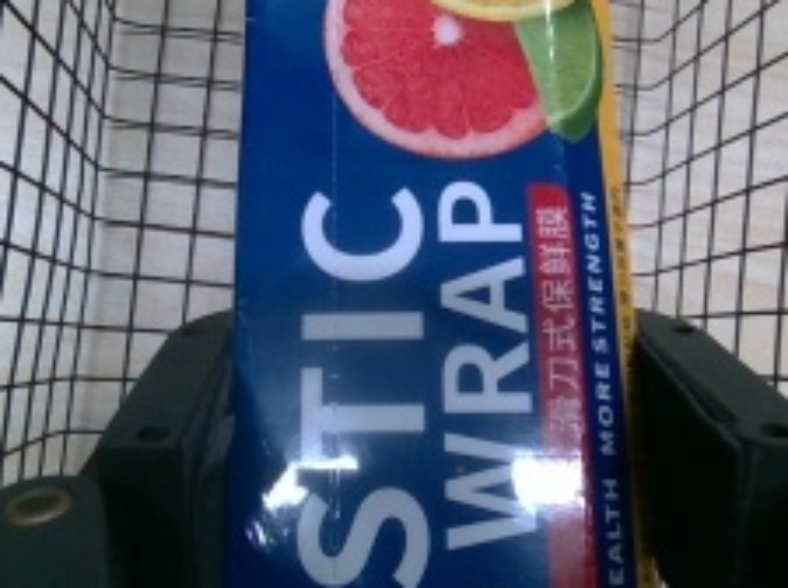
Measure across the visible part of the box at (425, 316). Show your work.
Physical span ~ 4.0 cm
Endpoints: (236, 316), (628, 316)
Span in the image = 628 - 236 = 392 px
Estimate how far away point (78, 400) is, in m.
0.19
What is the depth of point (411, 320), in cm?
7.5
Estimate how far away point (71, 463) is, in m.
0.19
